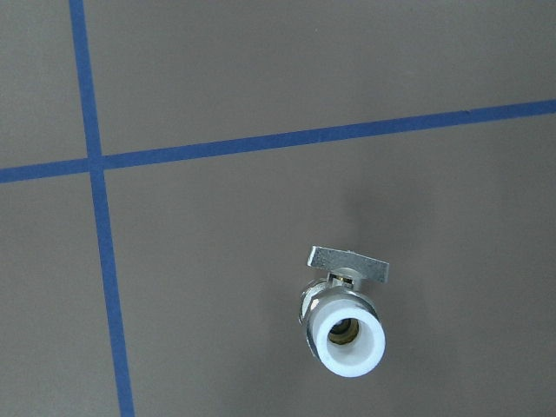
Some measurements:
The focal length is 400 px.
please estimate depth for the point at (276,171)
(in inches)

11.3 in

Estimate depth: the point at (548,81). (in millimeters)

291 mm

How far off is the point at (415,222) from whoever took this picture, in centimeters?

29.0 cm

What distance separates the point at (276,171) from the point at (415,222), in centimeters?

10.6 cm

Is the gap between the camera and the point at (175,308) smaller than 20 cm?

nope

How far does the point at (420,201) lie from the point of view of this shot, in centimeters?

29.0 cm

